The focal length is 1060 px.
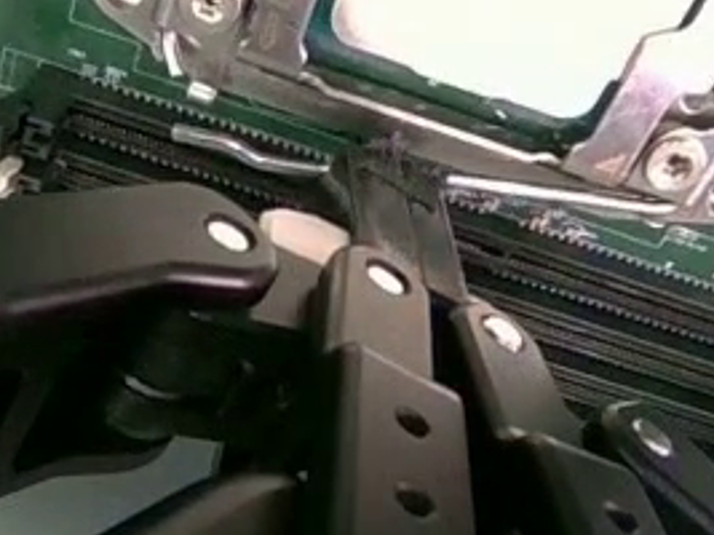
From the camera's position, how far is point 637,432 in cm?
11.9

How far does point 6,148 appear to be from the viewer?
0.473 feet

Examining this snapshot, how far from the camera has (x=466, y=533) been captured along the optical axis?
84mm

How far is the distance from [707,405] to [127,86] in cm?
11.0

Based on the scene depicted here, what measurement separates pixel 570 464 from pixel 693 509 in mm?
18

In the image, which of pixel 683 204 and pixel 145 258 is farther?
pixel 683 204

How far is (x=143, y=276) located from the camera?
0.333ft

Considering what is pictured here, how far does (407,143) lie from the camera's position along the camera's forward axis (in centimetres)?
15.8

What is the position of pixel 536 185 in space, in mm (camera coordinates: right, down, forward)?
(26, -12, 160)

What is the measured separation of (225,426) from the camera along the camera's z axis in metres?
0.12

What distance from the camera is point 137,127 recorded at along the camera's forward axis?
15.6cm

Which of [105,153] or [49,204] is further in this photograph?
[105,153]

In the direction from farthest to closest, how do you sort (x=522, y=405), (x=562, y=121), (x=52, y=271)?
1. (x=562, y=121)
2. (x=522, y=405)
3. (x=52, y=271)

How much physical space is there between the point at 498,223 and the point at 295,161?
3.4 centimetres

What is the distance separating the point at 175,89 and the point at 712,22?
75mm

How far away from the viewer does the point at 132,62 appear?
0.15 m

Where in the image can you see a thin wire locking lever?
(244,143)

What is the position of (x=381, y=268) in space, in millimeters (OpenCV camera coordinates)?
(3, 0, 124)
